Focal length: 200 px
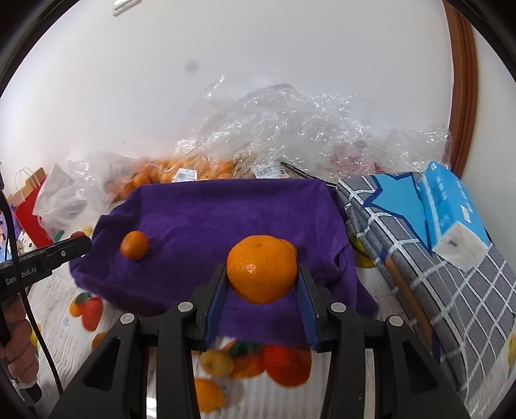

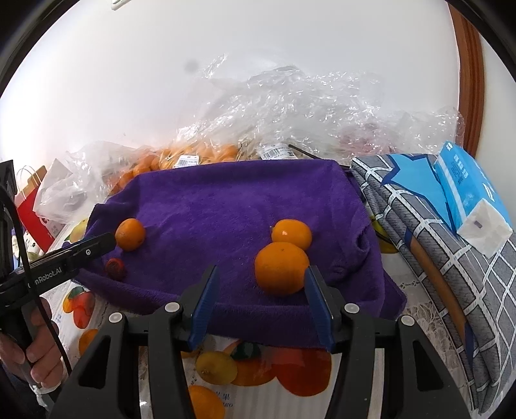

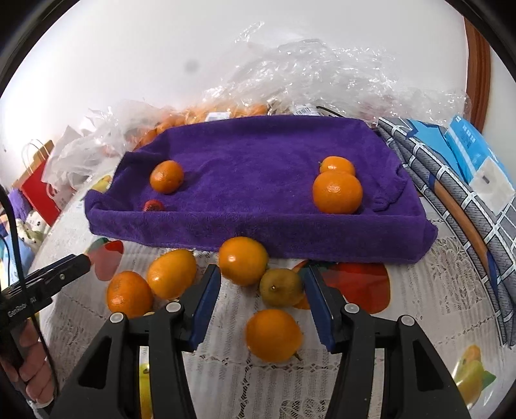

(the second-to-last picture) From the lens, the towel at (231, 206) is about 24.9cm away.
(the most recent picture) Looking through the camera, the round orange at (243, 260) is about 12.4cm away.
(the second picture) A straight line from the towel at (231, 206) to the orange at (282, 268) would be 13.5cm long.
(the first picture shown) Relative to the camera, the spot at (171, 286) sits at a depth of 20.0cm.
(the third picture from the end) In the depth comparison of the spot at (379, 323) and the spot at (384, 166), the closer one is the spot at (379, 323).
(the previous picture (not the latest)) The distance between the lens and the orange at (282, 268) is 13.5cm.
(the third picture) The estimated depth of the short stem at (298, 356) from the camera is 10.1cm.
